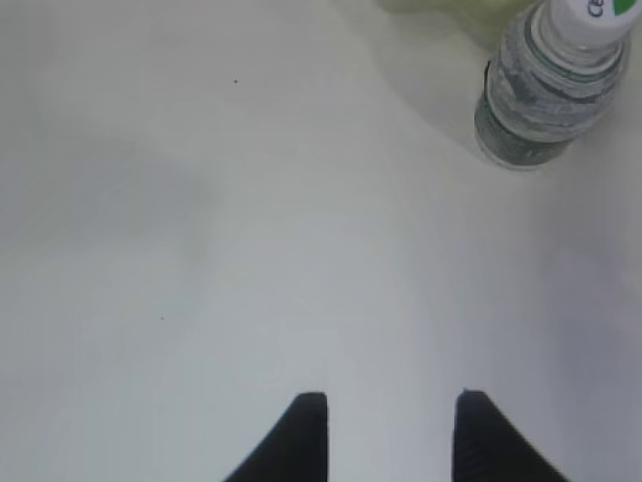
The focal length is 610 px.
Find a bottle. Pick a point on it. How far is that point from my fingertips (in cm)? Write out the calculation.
Where the fingertips would meet: at (391, 455), depth: about 12.0 cm
Bottle: at (557, 68), depth: about 24.8 cm
Ahead = object depth - fingertip depth = 24.8 - 12.0 = 12.8 cm
Right of the fingertips: about 7.0 cm
Down from the fingertips: about -11.9 cm
Straight-line distance = sqrt(ahead^2 + right^2 + down^2) = sqrt(12.8^2 + 7.0^2 + (-11.9)^2) = 18.8 cm
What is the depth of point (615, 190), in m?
0.381
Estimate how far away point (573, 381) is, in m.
0.380
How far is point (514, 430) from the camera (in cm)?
9.9
